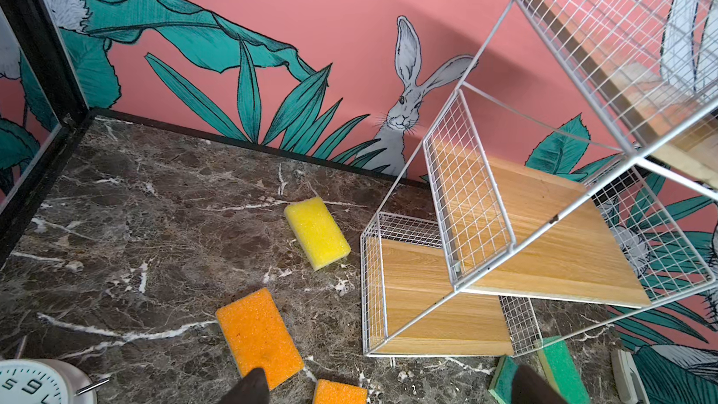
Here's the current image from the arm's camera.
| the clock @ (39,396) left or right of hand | left |
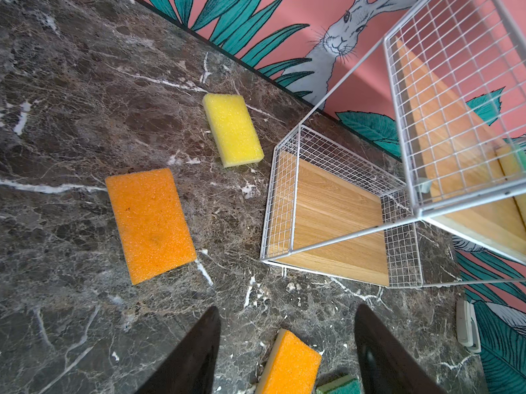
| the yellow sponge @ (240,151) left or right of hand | left |
